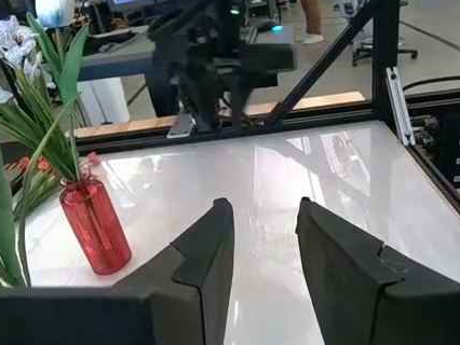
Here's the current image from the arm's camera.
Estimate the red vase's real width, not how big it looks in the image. 0.053 metres, roughly.
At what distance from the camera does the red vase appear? About 0.406 metres.
